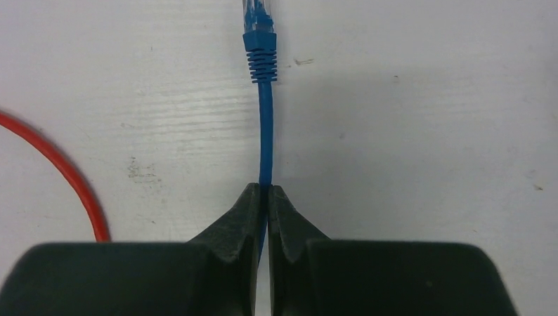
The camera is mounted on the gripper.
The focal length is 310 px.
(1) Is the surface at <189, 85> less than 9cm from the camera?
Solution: no
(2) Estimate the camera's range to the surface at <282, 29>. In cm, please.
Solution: 15.2cm
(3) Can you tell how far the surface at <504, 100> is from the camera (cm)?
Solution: 15.5cm
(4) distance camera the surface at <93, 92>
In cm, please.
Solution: 15.7cm
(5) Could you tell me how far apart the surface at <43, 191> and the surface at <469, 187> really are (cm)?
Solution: 22.9cm
